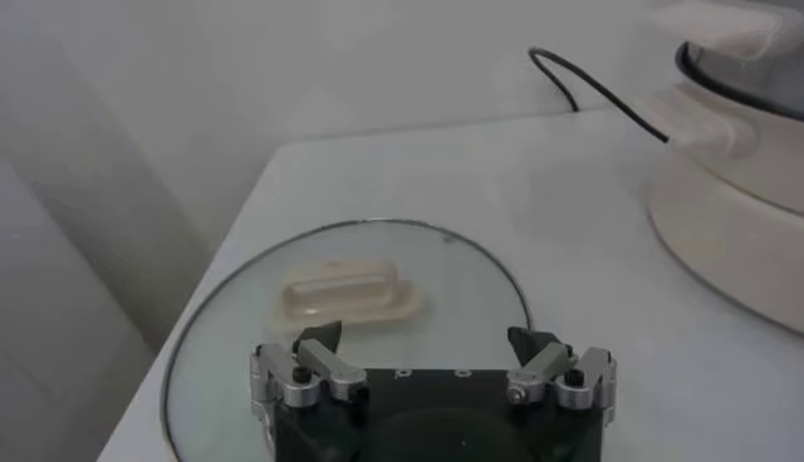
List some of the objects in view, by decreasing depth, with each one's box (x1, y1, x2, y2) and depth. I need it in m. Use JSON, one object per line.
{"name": "black power cord", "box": [529, 48, 668, 143], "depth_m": 0.497}
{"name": "glass pot lid", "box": [161, 220, 531, 462], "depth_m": 0.308}
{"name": "white electric cooker", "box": [638, 36, 804, 331], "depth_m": 0.288}
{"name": "glass pot lid", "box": [676, 0, 804, 121], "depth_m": 0.239}

